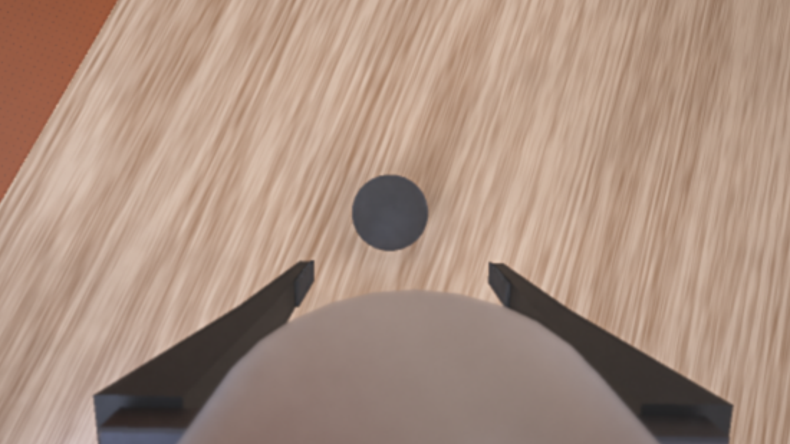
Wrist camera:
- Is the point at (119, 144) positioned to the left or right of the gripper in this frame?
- left
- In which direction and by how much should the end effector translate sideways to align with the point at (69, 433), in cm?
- 16.9 cm to the left
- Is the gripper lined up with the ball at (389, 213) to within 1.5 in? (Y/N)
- Y
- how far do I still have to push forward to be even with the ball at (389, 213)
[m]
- 0.030 m
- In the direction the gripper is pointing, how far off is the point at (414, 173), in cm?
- 8.2 cm
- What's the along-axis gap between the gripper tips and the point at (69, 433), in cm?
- 1.7 cm
